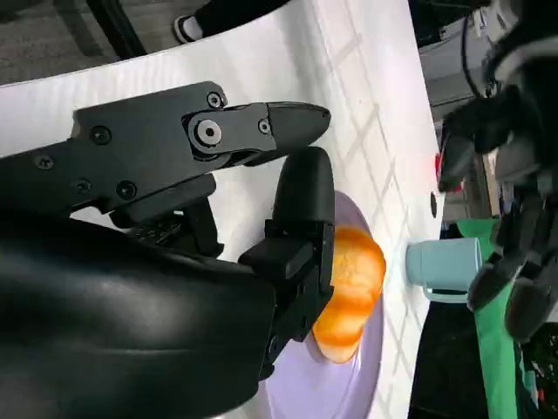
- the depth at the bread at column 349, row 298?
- That's 287 millimetres.
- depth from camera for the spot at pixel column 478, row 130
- About 222 millimetres.
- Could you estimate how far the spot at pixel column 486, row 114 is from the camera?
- That's 221 millimetres.
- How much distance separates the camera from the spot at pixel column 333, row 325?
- About 284 millimetres from the camera.
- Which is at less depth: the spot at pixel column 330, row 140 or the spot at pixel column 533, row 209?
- That would be the spot at pixel column 533, row 209.
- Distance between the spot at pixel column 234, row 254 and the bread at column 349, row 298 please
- About 114 millimetres apart.
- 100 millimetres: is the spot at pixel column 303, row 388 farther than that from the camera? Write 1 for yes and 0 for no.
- 1
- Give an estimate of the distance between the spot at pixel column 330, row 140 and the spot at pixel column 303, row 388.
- Around 243 millimetres, point to point.
